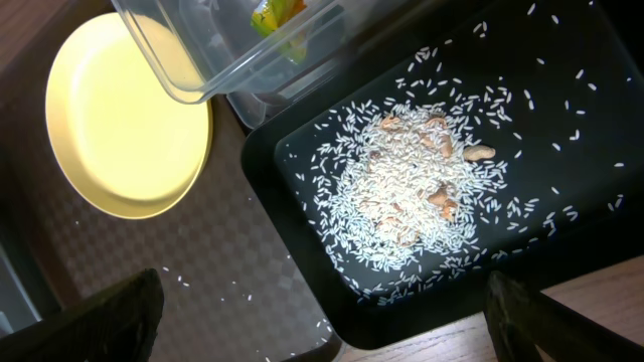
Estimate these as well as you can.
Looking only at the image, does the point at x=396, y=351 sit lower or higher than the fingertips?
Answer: lower
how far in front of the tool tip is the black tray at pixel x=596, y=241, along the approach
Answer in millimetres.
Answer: 108mm
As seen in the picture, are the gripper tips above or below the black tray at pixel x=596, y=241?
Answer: below
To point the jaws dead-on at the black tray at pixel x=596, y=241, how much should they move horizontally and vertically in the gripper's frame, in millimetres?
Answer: 183mm to the right, 56mm down
